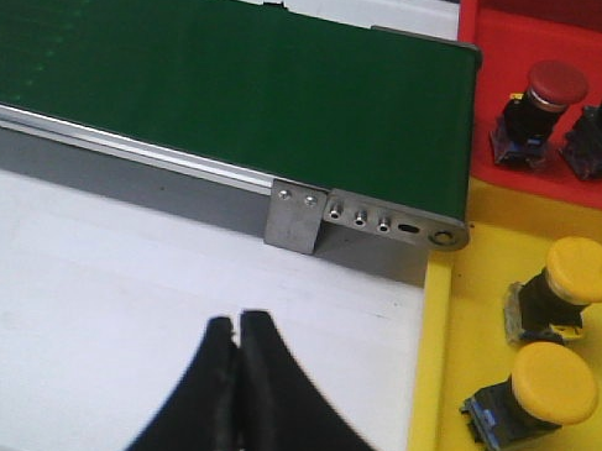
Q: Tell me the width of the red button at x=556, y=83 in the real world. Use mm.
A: Probably around 35 millimetres.
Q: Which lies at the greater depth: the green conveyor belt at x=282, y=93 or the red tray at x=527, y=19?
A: The more distant is the red tray.
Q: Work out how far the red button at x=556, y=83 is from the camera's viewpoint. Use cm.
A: 39.2 centimetres.
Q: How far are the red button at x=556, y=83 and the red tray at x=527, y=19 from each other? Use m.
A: My estimate is 0.192 metres.
